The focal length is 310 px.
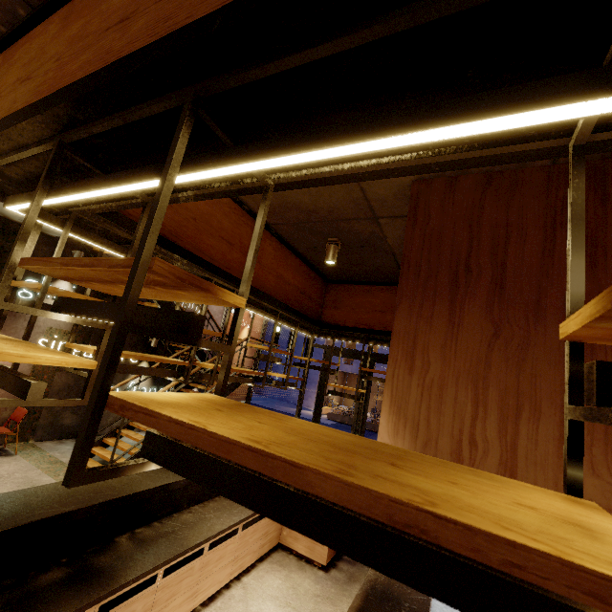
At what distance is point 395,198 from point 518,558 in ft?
10.2

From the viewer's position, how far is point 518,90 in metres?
0.75

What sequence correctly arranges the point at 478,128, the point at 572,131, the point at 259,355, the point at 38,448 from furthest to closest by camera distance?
the point at 38,448
the point at 259,355
the point at 572,131
the point at 478,128

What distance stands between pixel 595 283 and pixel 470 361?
920mm

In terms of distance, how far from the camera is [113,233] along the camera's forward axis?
2.71 m

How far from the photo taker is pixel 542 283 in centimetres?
214

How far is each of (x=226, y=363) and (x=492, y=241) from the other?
221cm

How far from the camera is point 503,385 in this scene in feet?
6.82

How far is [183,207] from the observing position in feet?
10.0

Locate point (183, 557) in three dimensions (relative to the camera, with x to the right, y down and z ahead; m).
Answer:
(-1.23, 2.52, 3.07)

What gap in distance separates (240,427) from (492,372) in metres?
2.02

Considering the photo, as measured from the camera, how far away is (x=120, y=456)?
19.3 ft

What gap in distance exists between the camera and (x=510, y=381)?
207 cm

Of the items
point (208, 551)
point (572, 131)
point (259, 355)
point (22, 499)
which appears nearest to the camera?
point (572, 131)

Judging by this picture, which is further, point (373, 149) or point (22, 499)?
point (22, 499)

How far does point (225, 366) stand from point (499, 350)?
1913 millimetres

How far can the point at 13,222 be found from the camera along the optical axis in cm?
643

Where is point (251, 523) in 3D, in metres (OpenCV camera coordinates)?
(-0.73, 2.89, 4.07)

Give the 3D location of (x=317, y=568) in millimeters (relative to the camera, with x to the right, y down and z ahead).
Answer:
(175, 3850, 4488)

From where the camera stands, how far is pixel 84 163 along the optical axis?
4.99ft

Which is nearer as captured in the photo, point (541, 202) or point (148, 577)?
point (541, 202)

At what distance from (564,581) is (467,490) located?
0.22m

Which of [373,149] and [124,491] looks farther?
[124,491]
